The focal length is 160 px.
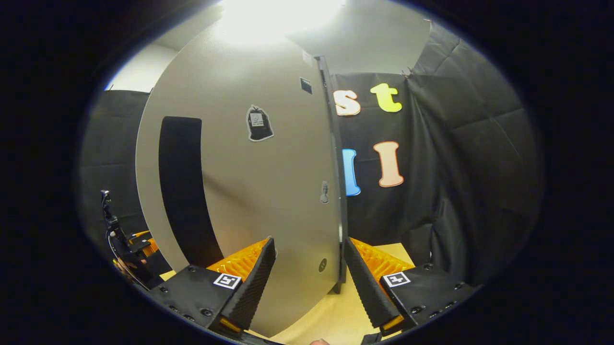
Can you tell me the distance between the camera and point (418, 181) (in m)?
0.795

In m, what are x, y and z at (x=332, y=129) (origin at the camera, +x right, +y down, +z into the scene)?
(0.059, -0.127, 0.351)

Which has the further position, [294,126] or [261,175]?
[294,126]

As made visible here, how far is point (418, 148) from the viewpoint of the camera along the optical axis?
79.5 centimetres

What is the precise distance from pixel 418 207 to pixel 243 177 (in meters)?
1.033

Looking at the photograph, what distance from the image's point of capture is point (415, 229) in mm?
784

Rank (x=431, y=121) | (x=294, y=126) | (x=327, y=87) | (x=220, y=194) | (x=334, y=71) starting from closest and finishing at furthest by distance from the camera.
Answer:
(x=220, y=194), (x=294, y=126), (x=327, y=87), (x=431, y=121), (x=334, y=71)

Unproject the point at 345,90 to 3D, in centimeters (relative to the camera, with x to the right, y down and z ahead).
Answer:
(27.4, -71.2, 93.2)

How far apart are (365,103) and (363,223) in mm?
917

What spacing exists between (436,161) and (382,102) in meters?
0.581

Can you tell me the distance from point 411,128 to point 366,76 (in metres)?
0.574

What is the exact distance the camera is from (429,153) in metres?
0.746

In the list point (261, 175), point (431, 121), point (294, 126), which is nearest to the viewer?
point (261, 175)

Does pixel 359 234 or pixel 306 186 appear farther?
pixel 359 234

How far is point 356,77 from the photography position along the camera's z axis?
914 millimetres

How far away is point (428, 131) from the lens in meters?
0.735

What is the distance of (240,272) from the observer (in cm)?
7.5

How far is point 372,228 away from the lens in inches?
35.10

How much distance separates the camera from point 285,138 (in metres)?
0.224

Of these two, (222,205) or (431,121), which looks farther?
(431,121)

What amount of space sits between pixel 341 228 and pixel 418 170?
779 mm

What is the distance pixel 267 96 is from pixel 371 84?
1085 millimetres

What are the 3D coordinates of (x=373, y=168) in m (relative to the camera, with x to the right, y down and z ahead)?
(0.409, -0.053, 0.894)
